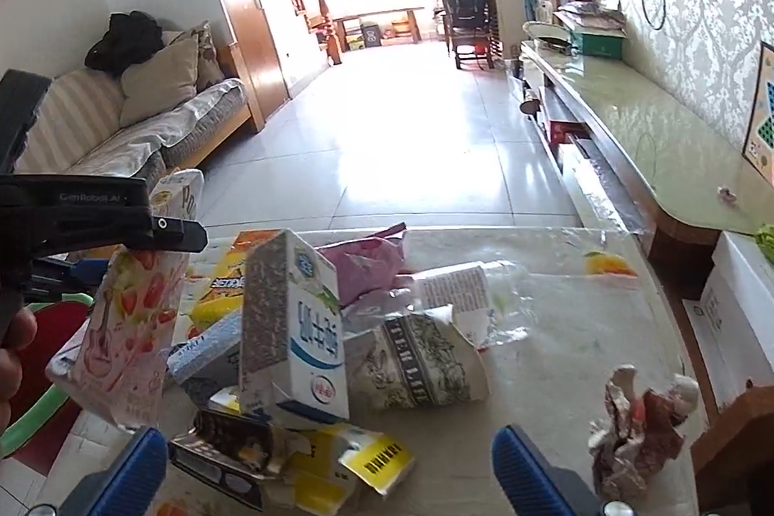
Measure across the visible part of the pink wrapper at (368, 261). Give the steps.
Actual size: about 4.4 cm
Endpoints: (362, 238), (377, 289)
Apparent size = sqrt((377 - 362)^2 + (289 - 238)^2) = 53 px
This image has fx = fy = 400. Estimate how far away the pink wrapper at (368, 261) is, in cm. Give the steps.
Distance = focal length * actual size / apparent size = 400 * 4.4 / 53 = 33.2 cm
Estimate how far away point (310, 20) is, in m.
3.002
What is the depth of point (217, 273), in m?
0.389
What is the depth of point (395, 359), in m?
0.259
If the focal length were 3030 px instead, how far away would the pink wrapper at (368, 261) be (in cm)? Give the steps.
Distance = focal length * actual size / apparent size = 3030 * 4.4 / 53 = 251.5 cm
